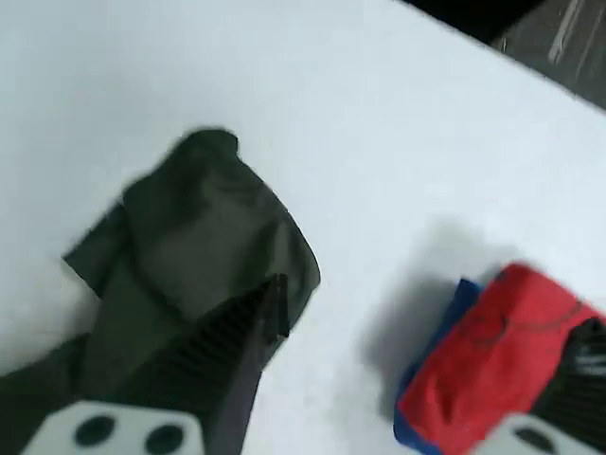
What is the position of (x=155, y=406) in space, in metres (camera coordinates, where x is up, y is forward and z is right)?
(-0.034, 0.081, -0.030)

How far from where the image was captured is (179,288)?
0.27 metres

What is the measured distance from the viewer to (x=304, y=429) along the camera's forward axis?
0.28 meters

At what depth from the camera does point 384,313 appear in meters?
0.30

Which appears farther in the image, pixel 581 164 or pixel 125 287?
pixel 581 164

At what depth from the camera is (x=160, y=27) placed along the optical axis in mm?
313

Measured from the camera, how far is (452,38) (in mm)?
348

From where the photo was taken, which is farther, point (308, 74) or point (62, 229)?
point (308, 74)

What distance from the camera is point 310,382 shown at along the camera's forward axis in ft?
0.94

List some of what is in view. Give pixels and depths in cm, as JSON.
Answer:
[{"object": "red shirt", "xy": [502, 352], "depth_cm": 23.6}, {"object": "dark green shirt", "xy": [190, 246], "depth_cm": 27.8}]

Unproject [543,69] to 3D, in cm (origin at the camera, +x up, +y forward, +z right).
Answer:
(44.9, 121.7, 65.7)

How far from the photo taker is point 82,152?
0.949 ft

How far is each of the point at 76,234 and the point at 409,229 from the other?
228 mm

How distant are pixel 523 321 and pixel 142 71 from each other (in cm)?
29.7

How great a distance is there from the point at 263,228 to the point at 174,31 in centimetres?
16.2

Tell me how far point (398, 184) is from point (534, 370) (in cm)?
15.1

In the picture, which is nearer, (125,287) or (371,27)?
(125,287)

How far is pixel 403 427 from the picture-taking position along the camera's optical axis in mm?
267
